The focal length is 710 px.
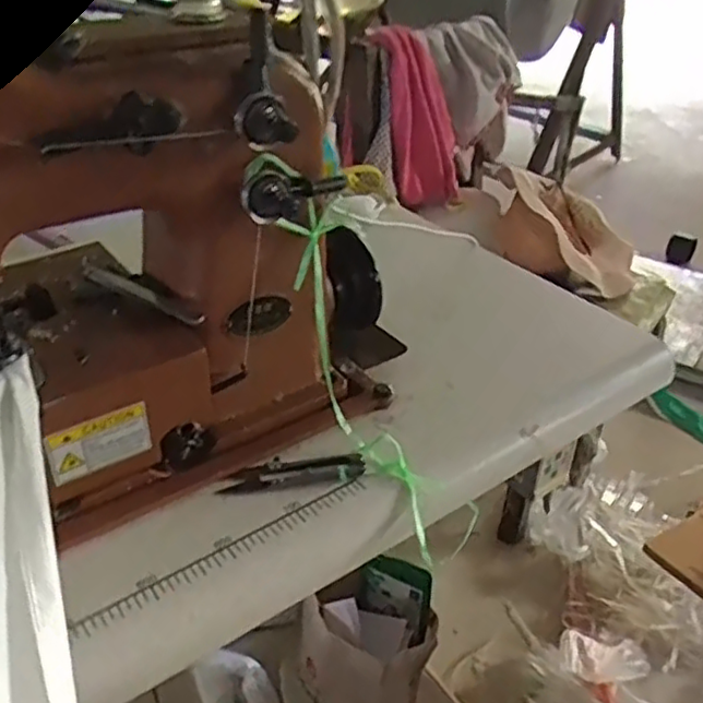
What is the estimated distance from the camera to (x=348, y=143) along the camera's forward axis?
1.232 m

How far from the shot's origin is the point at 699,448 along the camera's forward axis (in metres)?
1.685

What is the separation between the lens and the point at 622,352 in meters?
0.671

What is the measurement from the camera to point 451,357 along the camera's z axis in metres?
0.740

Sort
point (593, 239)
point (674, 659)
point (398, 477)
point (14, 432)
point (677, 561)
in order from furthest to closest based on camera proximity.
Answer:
point (593, 239) > point (674, 659) > point (677, 561) > point (398, 477) > point (14, 432)

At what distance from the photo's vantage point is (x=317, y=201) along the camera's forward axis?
49.0cm

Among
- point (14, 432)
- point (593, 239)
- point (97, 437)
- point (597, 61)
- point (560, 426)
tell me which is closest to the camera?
point (14, 432)

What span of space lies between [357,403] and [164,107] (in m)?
0.272

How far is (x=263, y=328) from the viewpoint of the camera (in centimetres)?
51.2

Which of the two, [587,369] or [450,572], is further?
[450,572]

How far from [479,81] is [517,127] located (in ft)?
3.821

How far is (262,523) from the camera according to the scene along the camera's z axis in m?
0.469

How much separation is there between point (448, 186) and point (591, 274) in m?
0.301

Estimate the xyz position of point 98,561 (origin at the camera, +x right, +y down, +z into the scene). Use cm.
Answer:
(-14.9, 12.4, 42.0)

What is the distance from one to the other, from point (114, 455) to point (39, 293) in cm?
12.8

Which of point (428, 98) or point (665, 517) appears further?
point (665, 517)

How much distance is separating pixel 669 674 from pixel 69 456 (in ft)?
3.530

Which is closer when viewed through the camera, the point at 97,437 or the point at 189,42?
the point at 189,42

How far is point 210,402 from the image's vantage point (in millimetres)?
483

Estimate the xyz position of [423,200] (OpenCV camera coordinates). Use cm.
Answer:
(13.1, -27.6, 129.7)

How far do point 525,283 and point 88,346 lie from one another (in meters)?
0.449

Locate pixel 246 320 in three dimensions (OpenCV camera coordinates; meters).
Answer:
(-0.072, -0.021, 0.488)

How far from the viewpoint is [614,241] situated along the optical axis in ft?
4.479
